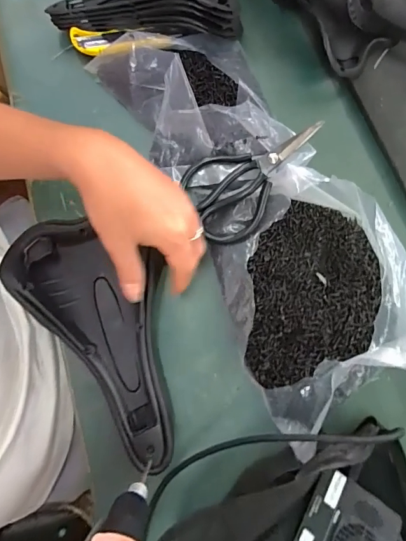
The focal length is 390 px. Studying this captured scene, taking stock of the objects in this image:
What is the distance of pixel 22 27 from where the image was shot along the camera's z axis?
1.694 feet

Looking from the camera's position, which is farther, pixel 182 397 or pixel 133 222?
pixel 182 397

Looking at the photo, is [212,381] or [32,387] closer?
[212,381]

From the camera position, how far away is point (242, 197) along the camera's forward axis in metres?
0.448

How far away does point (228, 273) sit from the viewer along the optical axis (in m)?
0.454

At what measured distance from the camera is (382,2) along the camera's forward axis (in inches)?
16.68

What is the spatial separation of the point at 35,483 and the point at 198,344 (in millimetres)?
242

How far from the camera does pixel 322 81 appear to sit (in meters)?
0.505

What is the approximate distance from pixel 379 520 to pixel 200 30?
0.554m

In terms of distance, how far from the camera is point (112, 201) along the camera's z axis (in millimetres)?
332

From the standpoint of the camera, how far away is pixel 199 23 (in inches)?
17.71

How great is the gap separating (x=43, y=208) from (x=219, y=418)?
0.309m

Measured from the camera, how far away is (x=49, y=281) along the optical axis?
43.2 centimetres

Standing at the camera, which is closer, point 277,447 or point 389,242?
point 389,242

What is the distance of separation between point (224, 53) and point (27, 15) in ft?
0.995

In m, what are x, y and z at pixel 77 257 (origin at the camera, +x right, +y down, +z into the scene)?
(-0.137, -0.024, 0.460)

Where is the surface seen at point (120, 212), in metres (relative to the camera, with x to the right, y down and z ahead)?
(-0.068, -0.055, 0.337)

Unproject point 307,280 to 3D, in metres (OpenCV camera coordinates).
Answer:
(0.122, 0.004, 0.460)

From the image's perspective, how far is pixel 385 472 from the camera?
44.6 centimetres

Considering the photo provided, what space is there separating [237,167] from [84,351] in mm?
249

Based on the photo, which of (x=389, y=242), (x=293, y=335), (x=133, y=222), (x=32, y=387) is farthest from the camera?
(x=32, y=387)

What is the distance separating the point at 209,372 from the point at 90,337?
0.415 ft

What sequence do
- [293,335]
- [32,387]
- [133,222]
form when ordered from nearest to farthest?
[133,222], [293,335], [32,387]
